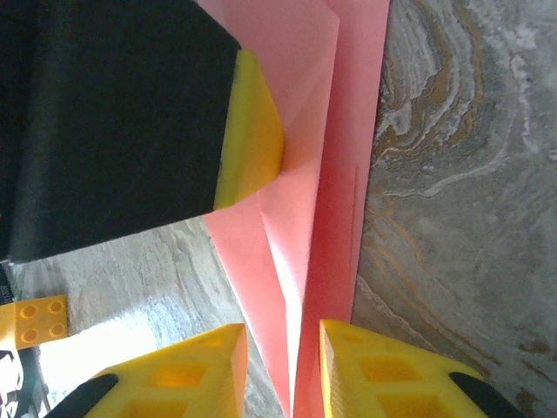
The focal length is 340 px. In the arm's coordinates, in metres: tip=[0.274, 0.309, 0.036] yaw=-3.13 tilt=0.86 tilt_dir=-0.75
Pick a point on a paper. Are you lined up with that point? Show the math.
Paper: at (305, 218)
Where the gripper would land if lowered straight down: (319, 326)
Error right in the picture ≈ -0.003 m
Error up in the picture ≈ 0.035 m
Picture right, in the arm's axes = (cos(yaw), sin(yaw)) = (cos(-3.13), sin(-3.13)) = (-1.000, -0.012)
Picture up, in the arm's axes = (-sin(yaw), cos(yaw)) = (0.012, -1.000)
Move = error right × picture right + error up × picture up = -0.003 × (-1.000, -0.012) + 0.035 × (0.012, -1.000) = (0.003, -0.035) m
New position = tip + move = (0.274, 0.309) + (0.003, -0.035) = (0.277, 0.274) m
Distance to move = √(0.003² + (-0.035)²) = 0.035 m
Lined up (within 0.02 m)? 0.035 ≥ 0.02, so no
